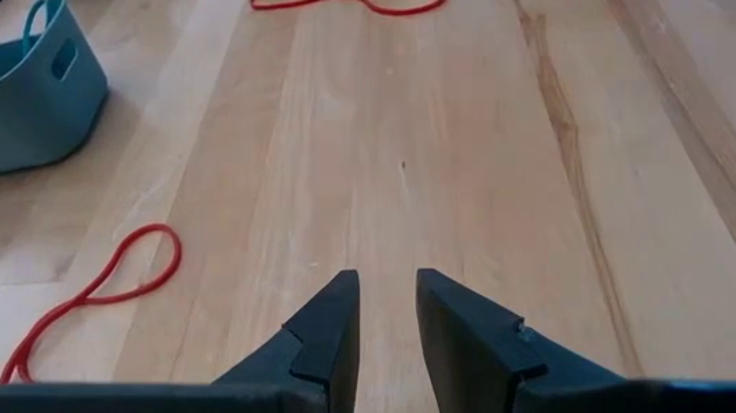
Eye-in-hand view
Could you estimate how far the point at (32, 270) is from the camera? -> 21.2 cm
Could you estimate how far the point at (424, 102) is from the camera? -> 23.4 cm
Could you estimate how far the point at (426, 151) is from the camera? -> 21.3 cm
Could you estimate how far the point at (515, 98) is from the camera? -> 22.4 cm
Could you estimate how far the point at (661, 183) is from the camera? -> 18.1 cm
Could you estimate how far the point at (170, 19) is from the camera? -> 34.7 cm
